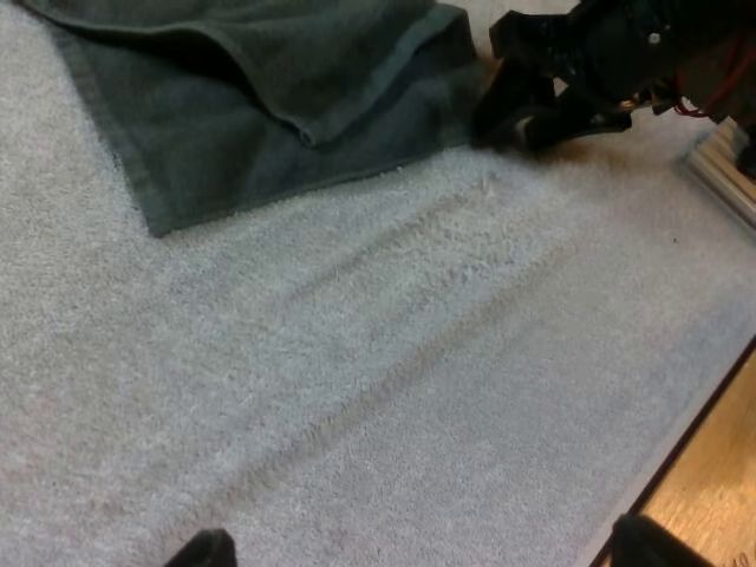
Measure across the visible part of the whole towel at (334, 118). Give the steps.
Actual size ≈ 23.0 cm
Opposite edges: (95, 118), (467, 118)
Size in pixels = 467 − 95 = 372 px
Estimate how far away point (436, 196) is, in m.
0.439
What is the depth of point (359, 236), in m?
0.402
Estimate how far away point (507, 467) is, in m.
0.372
